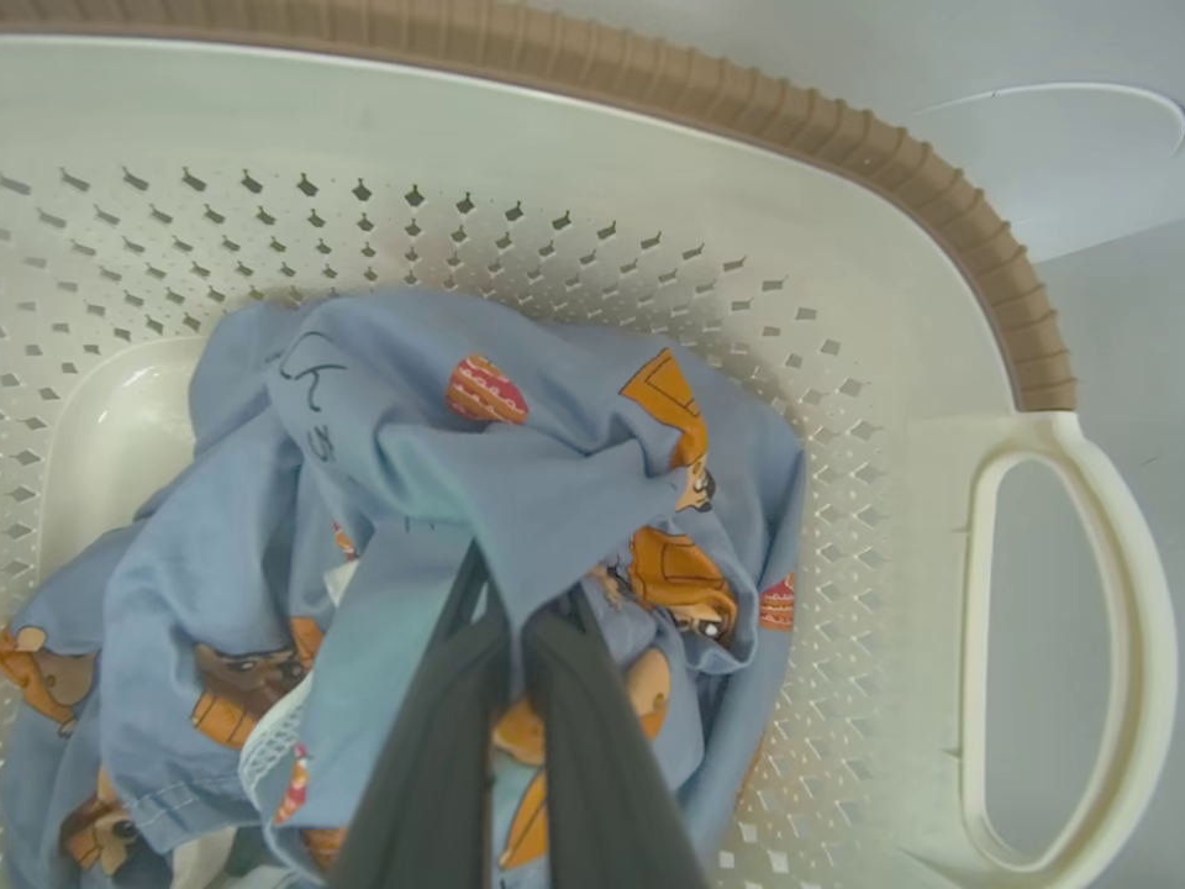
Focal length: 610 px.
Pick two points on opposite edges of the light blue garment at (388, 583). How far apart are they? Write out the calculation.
Real size ≈ 22.2 cm
Edges: (32, 600), (794, 564)
Size in pixels = sqrt((794 - 32)^2 + (600 - 564)^2) = 763 px
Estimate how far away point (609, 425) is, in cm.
12.5
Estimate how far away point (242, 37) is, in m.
0.100
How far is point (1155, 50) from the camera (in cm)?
12.8
